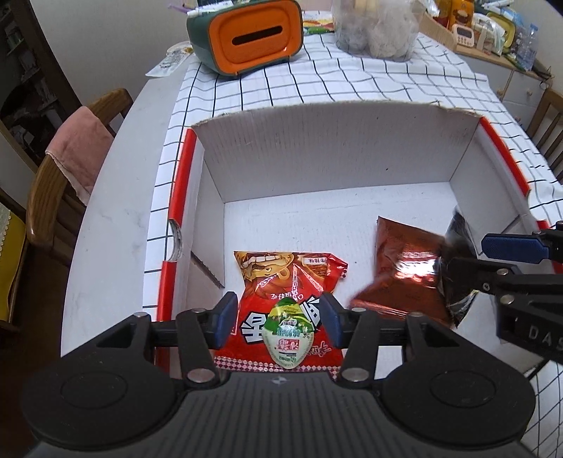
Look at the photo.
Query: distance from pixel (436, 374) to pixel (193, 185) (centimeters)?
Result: ~18.0 centimeters
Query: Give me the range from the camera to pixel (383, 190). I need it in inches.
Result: ~10.8 inches
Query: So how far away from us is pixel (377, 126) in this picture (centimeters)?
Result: ~21.0 centimeters
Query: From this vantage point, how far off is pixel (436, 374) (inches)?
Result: ~2.1 inches
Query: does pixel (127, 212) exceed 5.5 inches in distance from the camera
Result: Yes
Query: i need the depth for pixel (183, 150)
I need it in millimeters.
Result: ~184 millimeters
